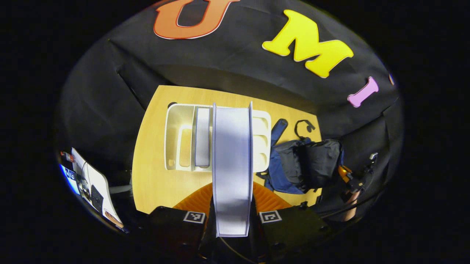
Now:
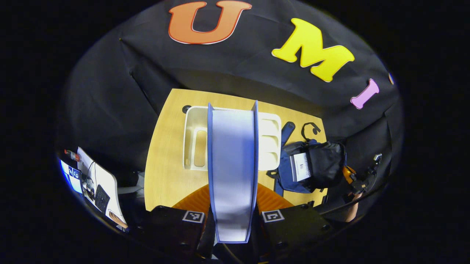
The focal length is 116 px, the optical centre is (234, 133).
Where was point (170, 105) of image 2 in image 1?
[156, 102]
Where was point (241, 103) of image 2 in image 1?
[230, 99]
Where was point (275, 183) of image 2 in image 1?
[266, 184]
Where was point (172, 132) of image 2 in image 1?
[157, 131]
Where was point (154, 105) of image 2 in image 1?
[141, 103]
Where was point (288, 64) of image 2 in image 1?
[280, 58]
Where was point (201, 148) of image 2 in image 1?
[187, 147]
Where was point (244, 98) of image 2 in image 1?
[233, 94]
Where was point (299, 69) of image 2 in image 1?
[292, 63]
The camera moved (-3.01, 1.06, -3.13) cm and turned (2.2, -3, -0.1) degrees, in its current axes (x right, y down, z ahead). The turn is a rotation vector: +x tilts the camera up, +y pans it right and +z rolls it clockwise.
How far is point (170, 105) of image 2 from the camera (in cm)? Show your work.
Match in image 1: (156, 102)
Lens distortion: too large to triangulate
Depth ≈ 53.8 cm
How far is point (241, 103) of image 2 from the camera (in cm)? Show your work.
Match in image 1: (230, 99)
Lens distortion: too large to triangulate
Depth ≈ 64.6 cm
